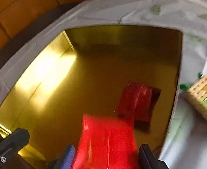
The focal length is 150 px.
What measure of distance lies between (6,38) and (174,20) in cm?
81.9

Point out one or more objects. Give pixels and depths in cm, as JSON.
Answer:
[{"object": "dark red packet", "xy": [137, 101], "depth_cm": 18.1}, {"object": "worktop", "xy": [189, 11], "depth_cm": 33.2}]

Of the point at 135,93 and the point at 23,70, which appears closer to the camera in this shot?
the point at 135,93

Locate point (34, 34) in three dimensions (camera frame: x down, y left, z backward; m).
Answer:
(-0.226, 0.297, -0.565)

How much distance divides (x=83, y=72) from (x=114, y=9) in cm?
28.3

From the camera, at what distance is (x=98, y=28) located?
30.1 centimetres

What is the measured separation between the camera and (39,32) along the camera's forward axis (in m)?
0.549

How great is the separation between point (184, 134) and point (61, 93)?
218 millimetres

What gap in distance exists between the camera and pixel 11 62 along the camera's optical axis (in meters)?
0.450

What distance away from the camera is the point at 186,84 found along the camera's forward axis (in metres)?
0.187

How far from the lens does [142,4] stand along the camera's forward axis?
41.4 cm

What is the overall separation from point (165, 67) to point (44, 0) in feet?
2.848

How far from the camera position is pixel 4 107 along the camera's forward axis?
0.235 m

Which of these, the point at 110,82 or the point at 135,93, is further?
the point at 110,82

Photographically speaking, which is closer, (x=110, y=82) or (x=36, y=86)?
(x=110, y=82)

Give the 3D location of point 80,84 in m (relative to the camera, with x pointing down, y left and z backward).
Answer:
(0.000, 0.042, -0.268)

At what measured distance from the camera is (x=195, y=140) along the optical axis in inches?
5.95

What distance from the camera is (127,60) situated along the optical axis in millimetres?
272
